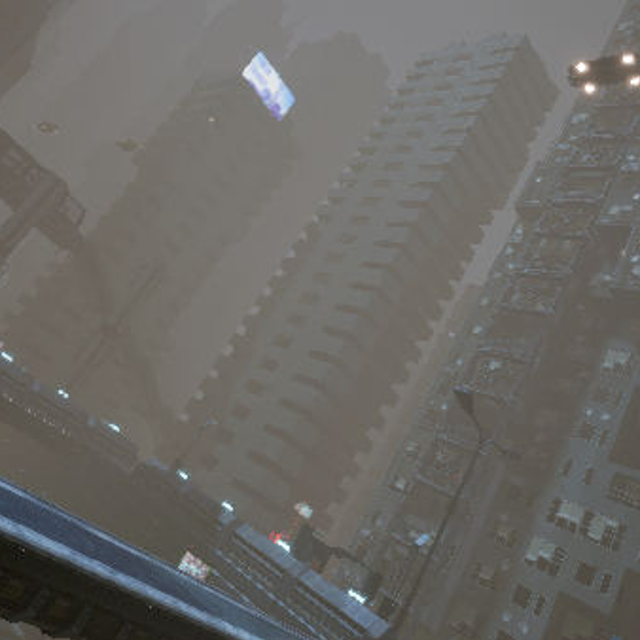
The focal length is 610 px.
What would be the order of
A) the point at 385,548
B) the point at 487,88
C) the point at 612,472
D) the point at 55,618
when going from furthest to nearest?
the point at 487,88 → the point at 385,548 → the point at 612,472 → the point at 55,618

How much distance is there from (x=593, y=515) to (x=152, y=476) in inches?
1200

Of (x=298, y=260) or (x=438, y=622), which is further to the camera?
(x=298, y=260)

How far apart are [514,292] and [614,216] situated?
9.95m

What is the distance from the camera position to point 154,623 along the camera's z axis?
1626 centimetres

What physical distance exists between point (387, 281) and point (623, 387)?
26.8 metres

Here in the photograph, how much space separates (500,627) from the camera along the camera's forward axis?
4148 centimetres

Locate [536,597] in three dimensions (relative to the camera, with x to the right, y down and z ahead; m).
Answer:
(13.45, 17.13, 41.32)

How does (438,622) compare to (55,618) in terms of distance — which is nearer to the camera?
(55,618)

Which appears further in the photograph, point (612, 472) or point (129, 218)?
point (129, 218)

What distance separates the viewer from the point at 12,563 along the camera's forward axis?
13327 millimetres

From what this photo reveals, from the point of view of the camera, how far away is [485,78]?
7661cm

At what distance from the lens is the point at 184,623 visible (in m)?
16.8

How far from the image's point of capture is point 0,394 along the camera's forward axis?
150 ft

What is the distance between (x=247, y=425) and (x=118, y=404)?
24.3 metres

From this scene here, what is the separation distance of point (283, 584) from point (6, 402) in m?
26.0

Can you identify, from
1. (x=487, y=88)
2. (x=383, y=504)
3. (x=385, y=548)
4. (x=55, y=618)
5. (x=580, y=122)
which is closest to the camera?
(x=55, y=618)

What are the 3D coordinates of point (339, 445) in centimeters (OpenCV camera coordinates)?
(184, 1310, 6739)

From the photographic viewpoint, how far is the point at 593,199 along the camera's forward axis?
5312 cm

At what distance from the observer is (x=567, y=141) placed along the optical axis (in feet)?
206

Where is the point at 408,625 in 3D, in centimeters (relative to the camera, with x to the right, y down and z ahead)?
(588, 2090, 4520)

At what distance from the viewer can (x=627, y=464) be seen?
1741 inches

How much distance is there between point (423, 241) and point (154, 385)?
3527 cm
